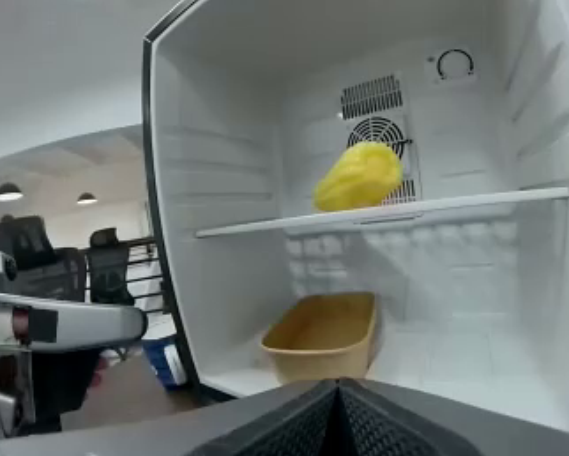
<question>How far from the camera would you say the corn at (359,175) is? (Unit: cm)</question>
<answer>About 19.8cm.</answer>
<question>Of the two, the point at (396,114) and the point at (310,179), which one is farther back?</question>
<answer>The point at (310,179).</answer>
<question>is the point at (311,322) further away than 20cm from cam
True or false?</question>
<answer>True.</answer>
